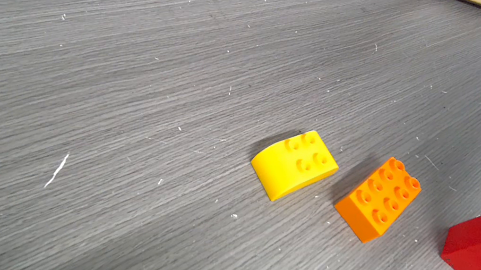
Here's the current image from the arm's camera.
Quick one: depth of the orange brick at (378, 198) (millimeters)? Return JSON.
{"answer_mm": 225}
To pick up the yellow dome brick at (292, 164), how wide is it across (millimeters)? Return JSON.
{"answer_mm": 34}
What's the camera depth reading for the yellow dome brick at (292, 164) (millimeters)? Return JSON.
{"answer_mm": 220}
